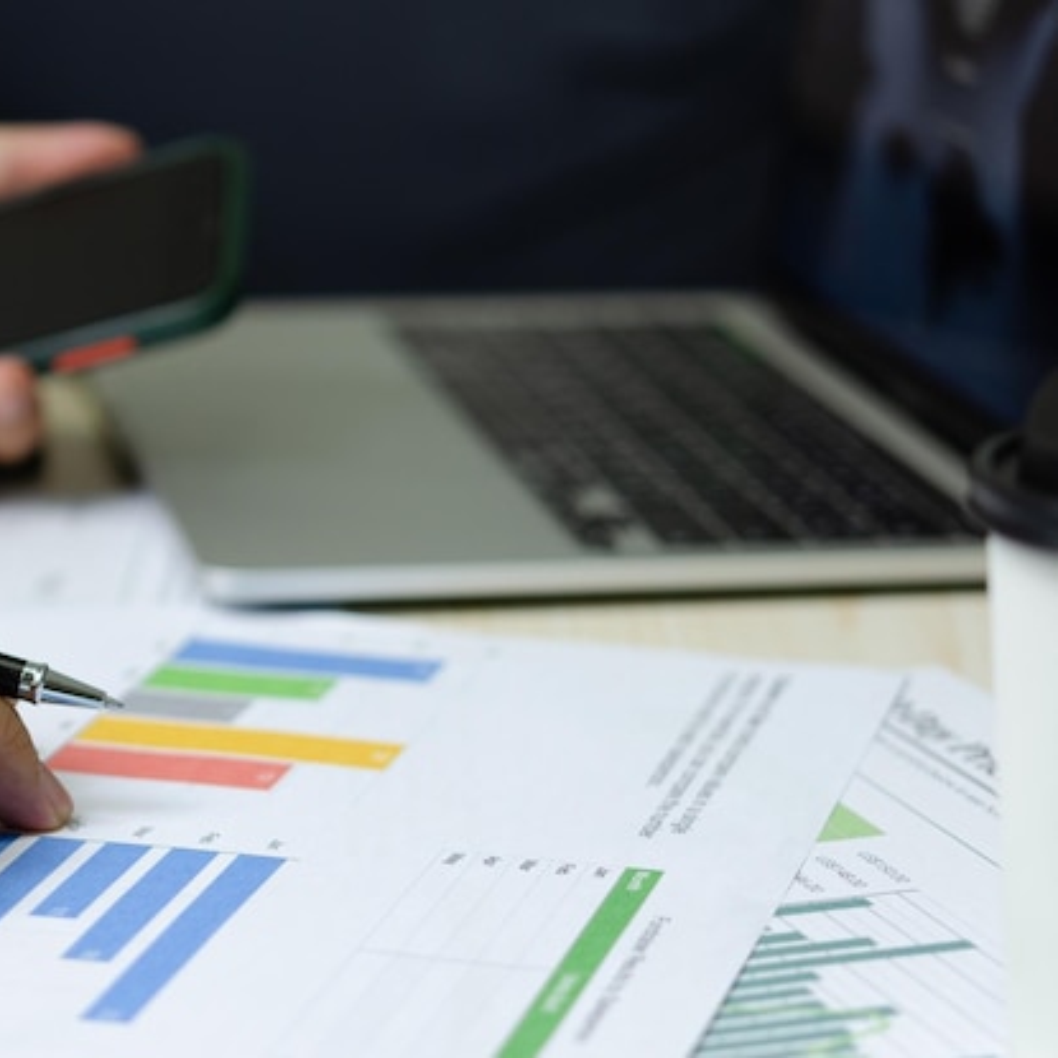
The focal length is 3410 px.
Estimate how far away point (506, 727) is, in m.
0.665
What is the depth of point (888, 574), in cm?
74.8
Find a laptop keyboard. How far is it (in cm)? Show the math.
Location: (679, 442)
Opposite edges: (404, 335), (970, 529)
Apparent size = √((970 − 404)² + (529 − 335)²) = 598 px
Actual size ≈ 14.5 cm
Distance = focal length × actual size / apparent size = 3410 × 14.5 / 598 = 82.7 cm
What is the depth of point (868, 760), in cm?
65.0
